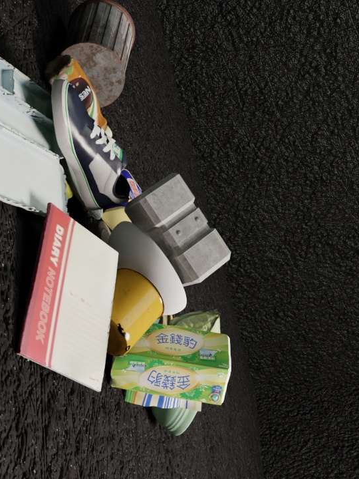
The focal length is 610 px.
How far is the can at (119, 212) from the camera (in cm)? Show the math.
Opposite edges: (134, 179), (110, 231)
True size: about 10.9 cm
Apparent size = sqrt((134 - 110)^2 + (231 - 179)^2) = 57 px
Distance = focal length * true size / apparent size = 610 * 10.9 / 57 = 116.6 cm
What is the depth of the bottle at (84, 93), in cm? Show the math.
Opposite edges: (44, 73), (112, 132)
True size: about 15.4 cm
Apparent size = sqrt((112 - 44)^2 + (132 - 73)^2) = 90 px
Distance = focal length * true size / apparent size = 610 * 15.4 / 90 = 104.4 cm
